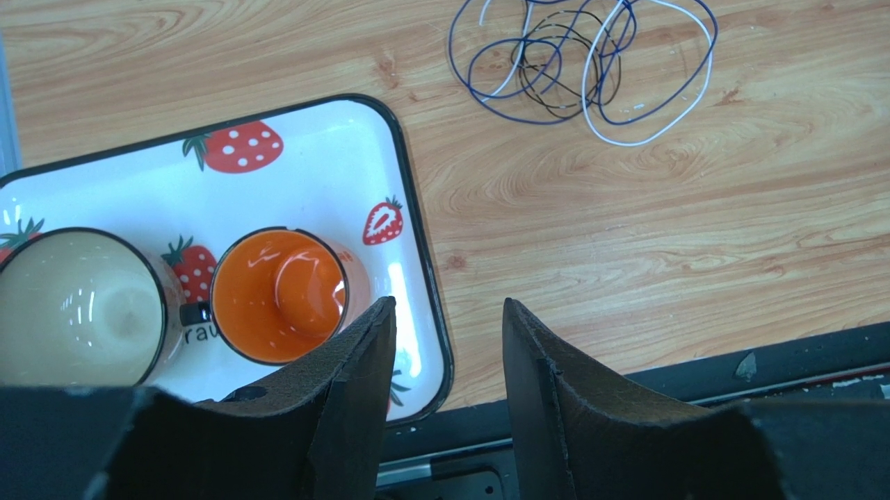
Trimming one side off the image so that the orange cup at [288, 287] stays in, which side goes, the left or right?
right
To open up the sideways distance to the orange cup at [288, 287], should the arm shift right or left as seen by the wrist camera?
right
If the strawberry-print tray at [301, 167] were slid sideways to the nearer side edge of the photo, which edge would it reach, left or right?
left
